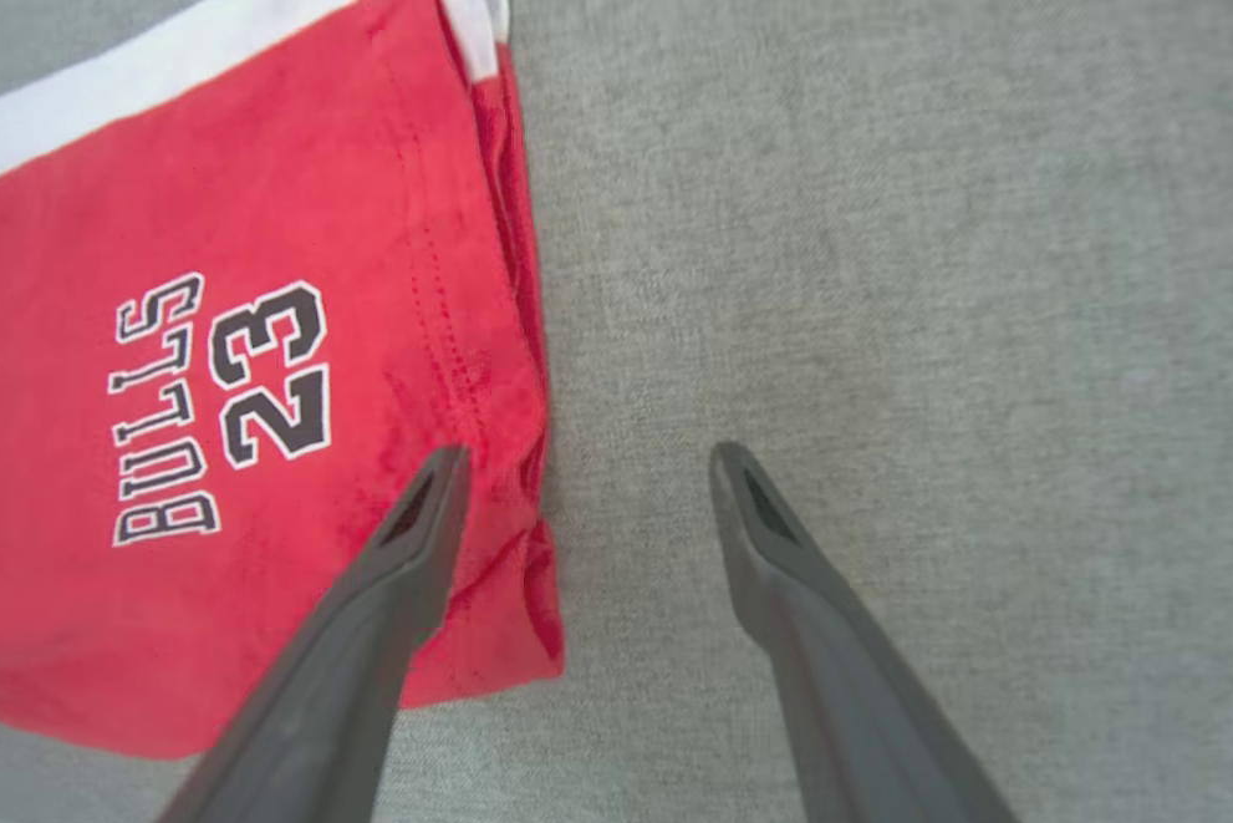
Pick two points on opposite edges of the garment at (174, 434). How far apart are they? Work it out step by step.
Actual size: about 16.1 cm
Opposite edges: (152, 31), (193, 752)
Apparent size = sqrt((193 - 152)^2 + (752 - 31)^2) = 722 px
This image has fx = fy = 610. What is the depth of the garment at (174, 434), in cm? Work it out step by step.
Depth = focal length * actual size / apparent size = 610 * 16.1 / 722 = 13.6 cm
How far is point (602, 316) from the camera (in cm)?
11.2
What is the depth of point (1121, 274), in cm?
9.0
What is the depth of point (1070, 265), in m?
0.092
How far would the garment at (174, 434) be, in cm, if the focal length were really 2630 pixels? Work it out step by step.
Depth = focal length * actual size / apparent size = 2630 * 16.1 / 722 = 58.6 cm
